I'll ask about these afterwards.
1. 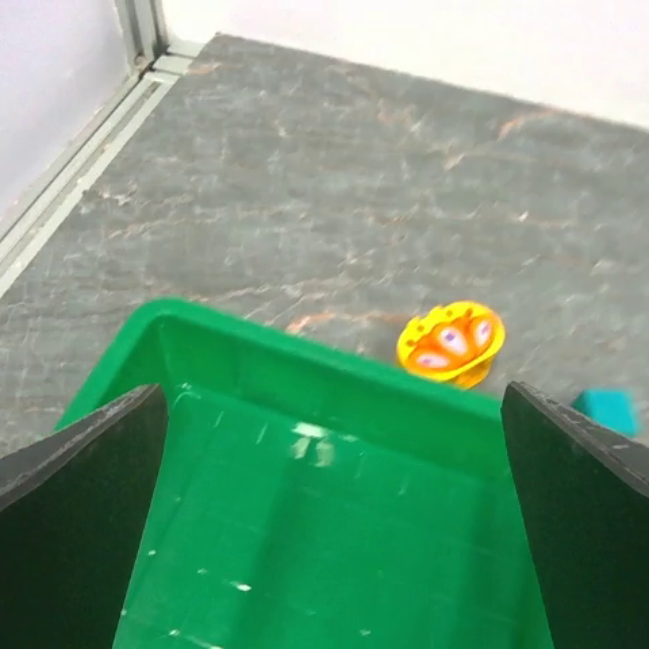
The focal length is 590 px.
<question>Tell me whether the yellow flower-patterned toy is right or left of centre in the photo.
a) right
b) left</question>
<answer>a</answer>
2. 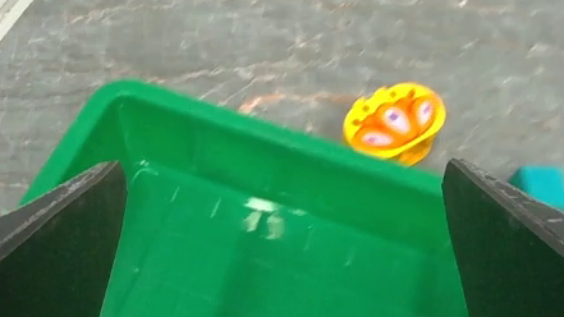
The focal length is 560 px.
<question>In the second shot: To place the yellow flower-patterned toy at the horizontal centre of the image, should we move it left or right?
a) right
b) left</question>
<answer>b</answer>
